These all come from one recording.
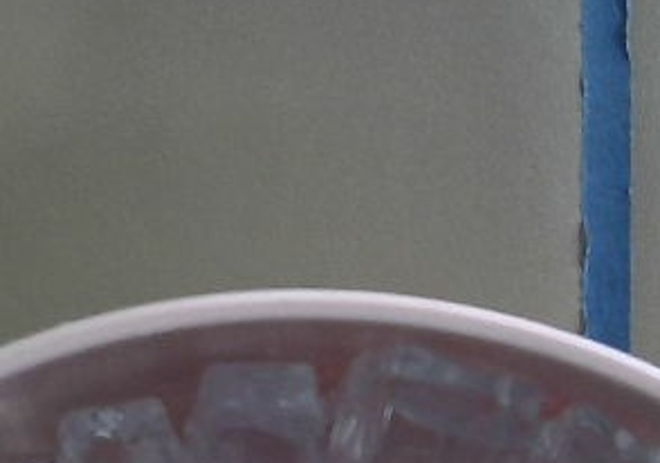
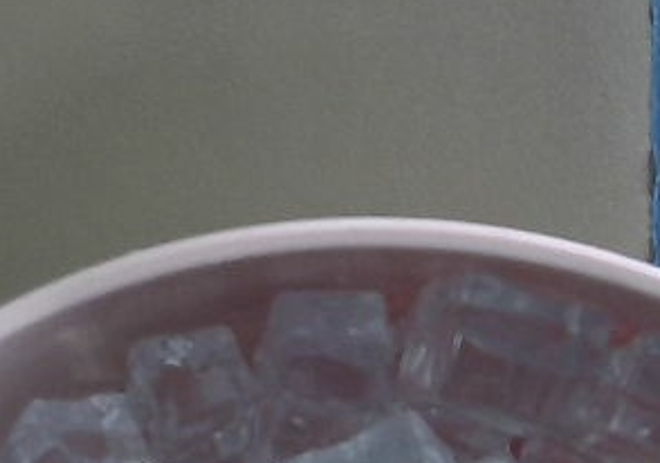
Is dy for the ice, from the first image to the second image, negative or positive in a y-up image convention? Positive.
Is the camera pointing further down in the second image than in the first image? Yes.
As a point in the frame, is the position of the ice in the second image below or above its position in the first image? Above.
